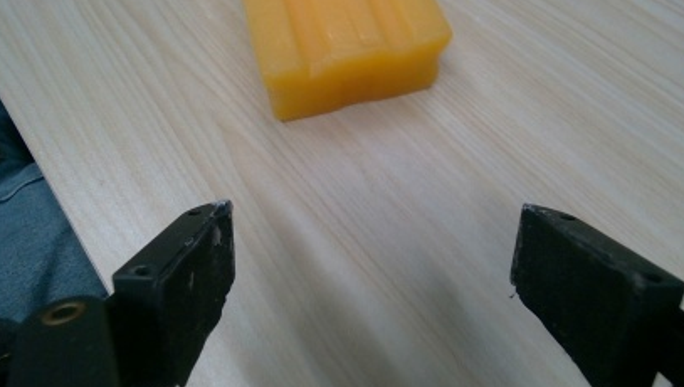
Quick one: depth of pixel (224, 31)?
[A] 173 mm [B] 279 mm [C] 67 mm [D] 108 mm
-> [A] 173 mm
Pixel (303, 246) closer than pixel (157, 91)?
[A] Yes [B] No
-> [A] Yes
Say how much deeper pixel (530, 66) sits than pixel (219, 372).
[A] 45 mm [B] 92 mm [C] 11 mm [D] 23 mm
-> [A] 45 mm
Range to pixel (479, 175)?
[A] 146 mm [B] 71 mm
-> [A] 146 mm
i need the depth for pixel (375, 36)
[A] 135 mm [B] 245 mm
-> [A] 135 mm
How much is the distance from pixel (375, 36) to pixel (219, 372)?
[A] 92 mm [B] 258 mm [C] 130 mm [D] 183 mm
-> [C] 130 mm
